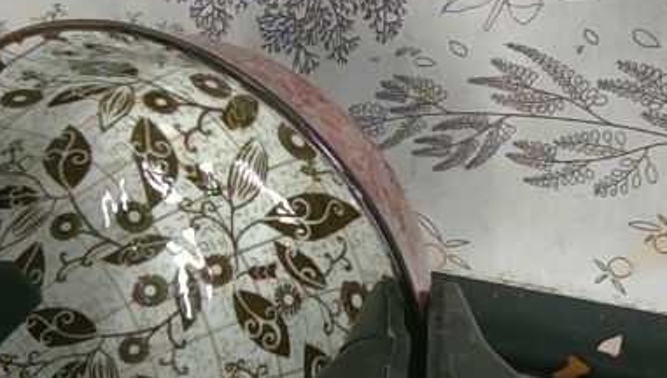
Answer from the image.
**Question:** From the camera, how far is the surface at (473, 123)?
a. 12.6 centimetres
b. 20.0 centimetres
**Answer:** b

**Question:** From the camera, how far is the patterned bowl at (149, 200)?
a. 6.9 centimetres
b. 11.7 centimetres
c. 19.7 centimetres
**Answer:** c

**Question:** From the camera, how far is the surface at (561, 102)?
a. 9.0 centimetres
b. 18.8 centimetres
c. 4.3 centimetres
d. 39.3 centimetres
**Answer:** b

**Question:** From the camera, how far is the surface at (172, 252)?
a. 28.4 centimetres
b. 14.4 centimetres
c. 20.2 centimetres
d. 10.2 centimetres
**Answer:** c

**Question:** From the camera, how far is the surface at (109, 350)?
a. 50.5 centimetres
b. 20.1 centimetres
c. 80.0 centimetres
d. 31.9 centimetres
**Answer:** b

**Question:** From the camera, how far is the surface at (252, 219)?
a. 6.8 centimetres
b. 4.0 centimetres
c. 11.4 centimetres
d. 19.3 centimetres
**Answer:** d

